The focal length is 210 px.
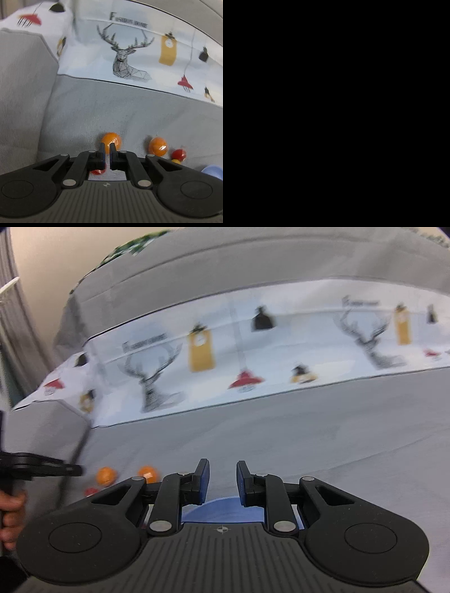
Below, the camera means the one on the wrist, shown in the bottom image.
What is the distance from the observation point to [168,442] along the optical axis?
0.407 metres

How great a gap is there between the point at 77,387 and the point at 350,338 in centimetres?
75.3

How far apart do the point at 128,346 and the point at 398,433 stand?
2.194ft

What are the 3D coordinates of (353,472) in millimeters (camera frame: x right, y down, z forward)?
(189, 81, 255)

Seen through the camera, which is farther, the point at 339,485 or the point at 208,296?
the point at 208,296

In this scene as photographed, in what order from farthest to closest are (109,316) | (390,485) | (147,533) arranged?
(109,316), (390,485), (147,533)

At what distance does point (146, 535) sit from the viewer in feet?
0.175

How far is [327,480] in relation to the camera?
26.1 cm

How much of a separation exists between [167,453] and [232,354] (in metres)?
0.285

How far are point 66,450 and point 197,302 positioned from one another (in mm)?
487

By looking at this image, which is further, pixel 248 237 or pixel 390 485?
pixel 248 237

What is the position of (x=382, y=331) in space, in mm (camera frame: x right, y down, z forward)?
(454, -241, 438)

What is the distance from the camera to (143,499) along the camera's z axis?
0.276ft

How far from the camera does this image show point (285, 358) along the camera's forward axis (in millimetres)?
494

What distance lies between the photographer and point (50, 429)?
0.366 metres

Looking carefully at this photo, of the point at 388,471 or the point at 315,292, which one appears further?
the point at 315,292

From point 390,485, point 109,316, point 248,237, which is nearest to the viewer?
point 390,485

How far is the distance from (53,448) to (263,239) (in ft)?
2.332

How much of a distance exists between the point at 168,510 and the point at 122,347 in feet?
1.920

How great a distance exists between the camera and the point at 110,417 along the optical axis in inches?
20.87

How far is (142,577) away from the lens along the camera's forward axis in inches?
1.40

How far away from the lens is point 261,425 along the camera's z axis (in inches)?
14.92

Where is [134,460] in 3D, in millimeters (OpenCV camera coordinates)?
(-177, 87, 386)
